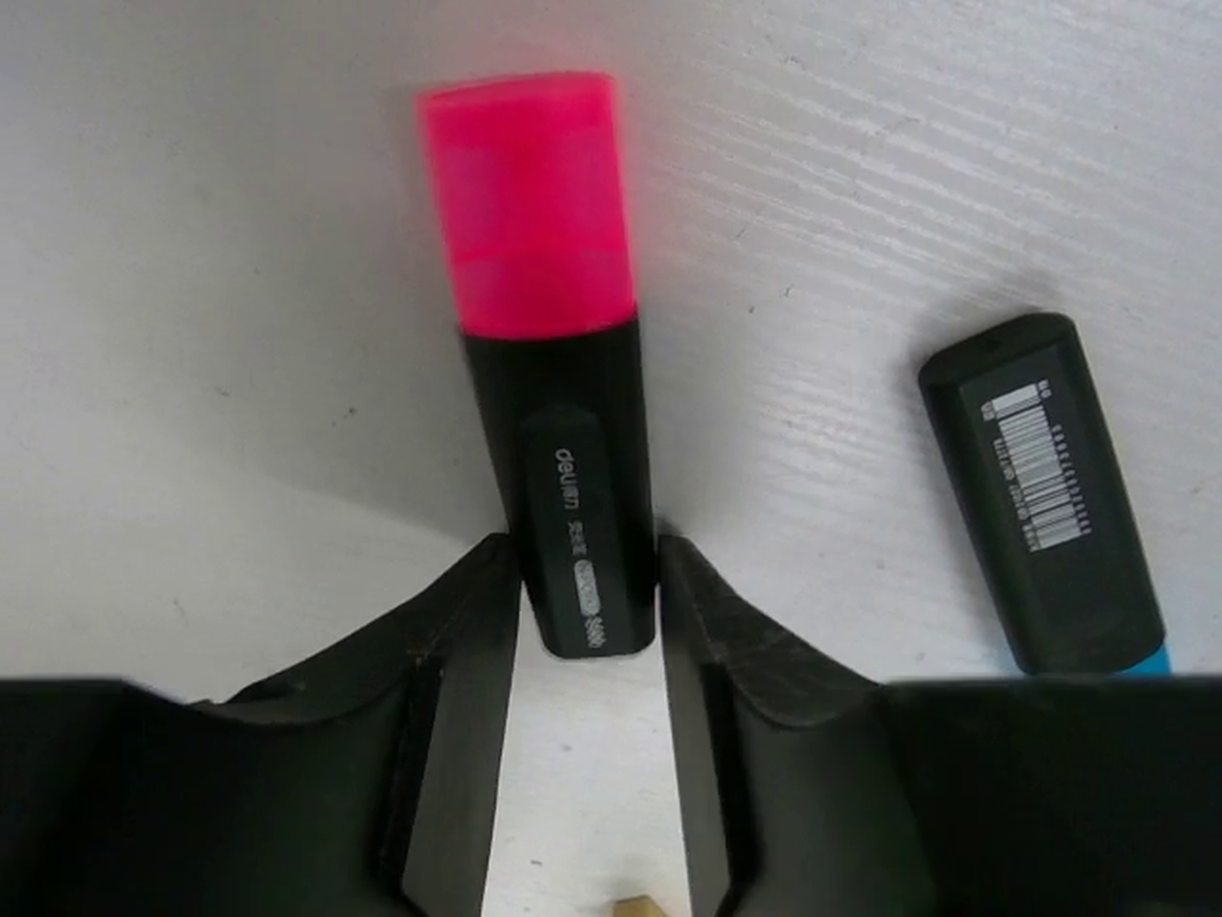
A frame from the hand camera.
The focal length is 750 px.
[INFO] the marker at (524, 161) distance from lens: 0.094 m
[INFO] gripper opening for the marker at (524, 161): 0.026 m
